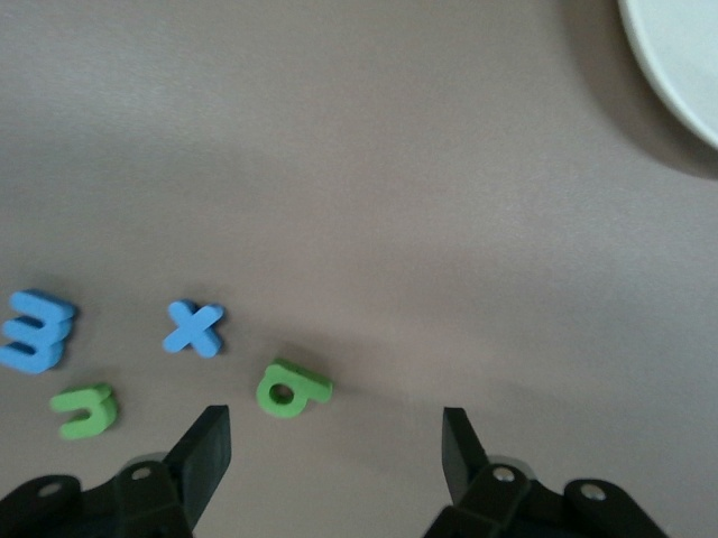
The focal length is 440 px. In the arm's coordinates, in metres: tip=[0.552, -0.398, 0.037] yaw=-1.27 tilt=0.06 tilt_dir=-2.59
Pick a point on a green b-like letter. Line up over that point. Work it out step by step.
Green b-like letter: pixel (287, 386)
Where the gripper would land: (339, 389)
Offset right in the image ≈ -0.024 m
Offset up in the image ≈ 0.003 m
Image right, in the arm's axes = (cos(yaw), sin(yaw)) = (cos(-1.27), sin(-1.27)) = (0.296, -0.955)
Image up, in the arm's axes = (-sin(yaw), cos(yaw)) = (0.955, 0.296)
Move = offset right × image right + offset up × image up = -0.024 × (0.296, -0.955) + 0.003 × (0.955, 0.296) = (-0.004, 0.024) m
New position = tip + move = (0.552, -0.398) + (-0.004, 0.024) = (0.548, -0.374) m
Distance to move = √((-0.004)² + 0.024²) = 0.024 m
Already lined up (within 0.02 m)? 0.024 ≥ 0.02, so no
